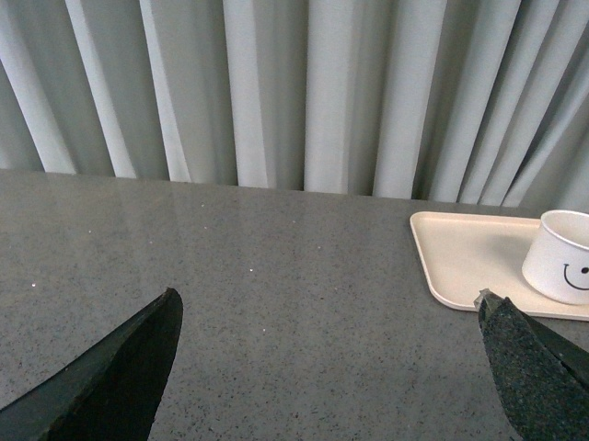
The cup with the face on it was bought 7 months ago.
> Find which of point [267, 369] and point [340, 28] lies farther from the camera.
Point [340, 28].
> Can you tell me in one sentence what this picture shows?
A white cup with a smiley face sits on a pale tray at the right of a speckled dark grey surface, with light grey curtains behind and two dark gripper fingers in front.
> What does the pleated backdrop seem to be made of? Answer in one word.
Fabric
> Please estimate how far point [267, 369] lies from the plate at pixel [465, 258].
32.9 centimetres.
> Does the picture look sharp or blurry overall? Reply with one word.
Sharp
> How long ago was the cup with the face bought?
It was bought 7 months ago.
